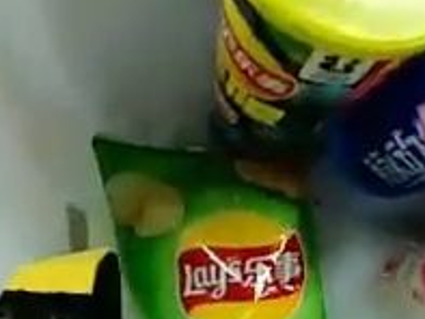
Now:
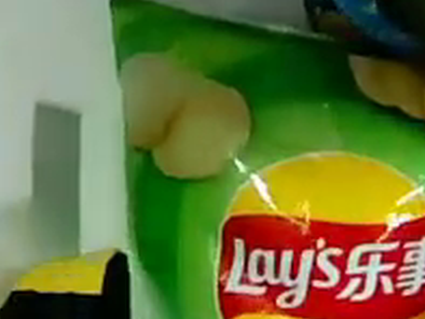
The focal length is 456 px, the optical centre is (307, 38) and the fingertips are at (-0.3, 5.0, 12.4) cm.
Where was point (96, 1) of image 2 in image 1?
[84, 145]
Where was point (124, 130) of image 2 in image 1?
[112, 216]
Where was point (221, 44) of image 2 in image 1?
[160, 161]
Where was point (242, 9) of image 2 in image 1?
[170, 141]
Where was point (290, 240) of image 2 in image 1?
[213, 259]
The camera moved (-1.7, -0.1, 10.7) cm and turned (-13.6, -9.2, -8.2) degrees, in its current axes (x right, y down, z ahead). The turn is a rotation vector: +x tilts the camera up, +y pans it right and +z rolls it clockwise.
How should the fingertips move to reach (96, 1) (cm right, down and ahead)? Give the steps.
Same point in image 1: (84, 145)
Lens distortion: too large to triangulate
Depth by eye ≈ 13.7 cm
Right of the camera ≈ -6.9 cm
Down from the camera ≈ -1.2 cm
From the fingertips = (right, down, depth) − fingertips = (-6.9, -1.2, 13.7) − (-0.3, 5.0, 12.4) = (-6.6, -6.2, 1.3) cm
Between the fingers? no
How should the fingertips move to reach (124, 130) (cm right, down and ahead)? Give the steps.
Same point in image 1: (112, 216)
Lens distortion: too large to triangulate
Depth by eye ≈ 13.8 cm
Right of the camera ≈ -6.0 cm
Down from the camera ≈ 3.0 cm
From the fingertips = (right, down, depth) − fingertips = (-6.0, 3.0, 13.8) − (-0.3, 5.0, 12.4) = (-5.7, -2.0, 1.4) cm
Between the fingers? no
